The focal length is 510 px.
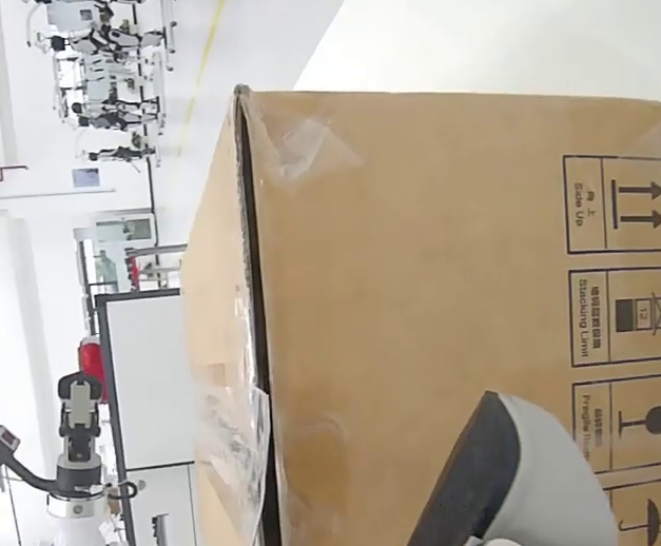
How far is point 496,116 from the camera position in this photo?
0.193 m

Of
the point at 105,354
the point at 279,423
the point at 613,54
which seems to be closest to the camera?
the point at 279,423

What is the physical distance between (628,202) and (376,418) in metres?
0.118

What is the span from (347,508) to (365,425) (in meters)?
0.028

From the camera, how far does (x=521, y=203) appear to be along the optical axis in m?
0.194

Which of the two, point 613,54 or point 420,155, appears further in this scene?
point 613,54

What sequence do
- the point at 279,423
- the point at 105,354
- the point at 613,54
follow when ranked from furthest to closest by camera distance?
the point at 105,354 > the point at 613,54 > the point at 279,423

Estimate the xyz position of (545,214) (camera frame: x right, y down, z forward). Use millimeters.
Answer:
(70, -17, 197)

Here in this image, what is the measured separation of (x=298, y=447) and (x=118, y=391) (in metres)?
0.874

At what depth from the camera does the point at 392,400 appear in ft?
0.564

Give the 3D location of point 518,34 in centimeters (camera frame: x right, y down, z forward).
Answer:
(9.2, -11.7, 30.6)

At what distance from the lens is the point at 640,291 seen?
0.681ft

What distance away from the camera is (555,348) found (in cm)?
19.4

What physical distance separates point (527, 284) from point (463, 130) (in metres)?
0.055

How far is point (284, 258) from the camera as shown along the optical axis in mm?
165

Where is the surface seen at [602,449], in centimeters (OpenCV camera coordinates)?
(9.5, 6.4, 19.7)

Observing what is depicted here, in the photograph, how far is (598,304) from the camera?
201 mm

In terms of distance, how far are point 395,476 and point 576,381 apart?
73 millimetres

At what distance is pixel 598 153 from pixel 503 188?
37 millimetres

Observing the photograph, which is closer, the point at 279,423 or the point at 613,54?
the point at 279,423

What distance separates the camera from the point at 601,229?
0.203m

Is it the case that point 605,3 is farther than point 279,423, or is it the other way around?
point 605,3

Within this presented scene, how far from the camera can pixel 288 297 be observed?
0.538 feet
